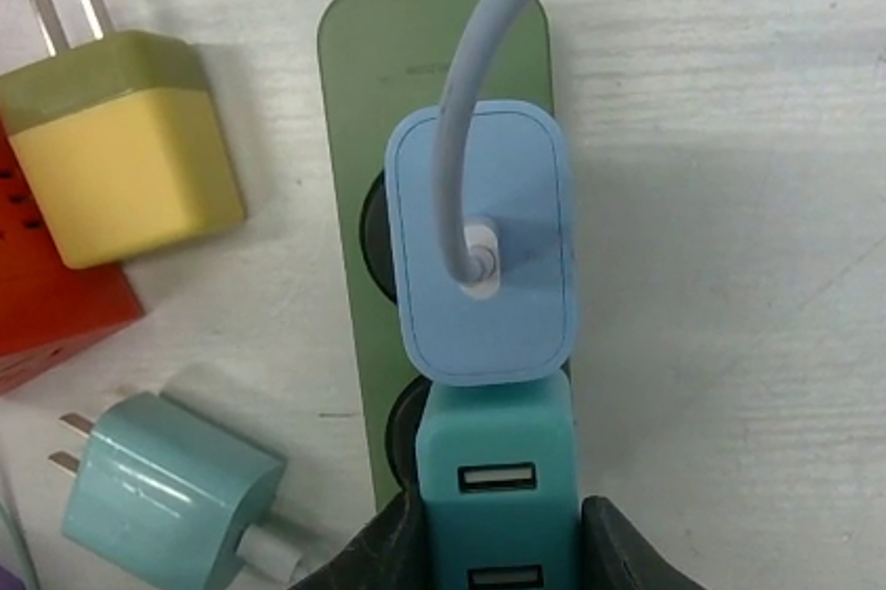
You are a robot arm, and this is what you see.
Looking from the camera, where would a wedge on the green power strip stop it from drifting sideways into the pale teal charger near (173, 498), left or right? Format: JSON
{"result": "left"}
Tap the yellow plug near (120, 141) on its left side, camera view. Does the yellow plug near (120, 141) end up closer or farther, relative to the green power strip? Format: JSON
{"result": "closer"}
If rows were numbered upward starting from the bottom edge, which of the pale teal charger near (173, 498) or the yellow plug near (120, 141) would be in a lower-numbered row? Format: JSON
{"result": "the pale teal charger"}
If depth keying removed only the more distant of the yellow plug near (120, 141) and the light blue charger near (481, 246), would the light blue charger near (481, 246) disappear from the picture? Format: JSON
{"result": "no"}
Seen from the reverse side of a transparent slide of this photo, which side of the pale teal charger near (173, 498) is the teal USB plug near (494, 477) on: left or right? Format: JSON
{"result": "left"}
With one ping from a sonar on the camera, would it pick up the echo off the pale teal charger near (173, 498) before the one off the light blue charger near (481, 246)? Format: JSON
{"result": "no"}
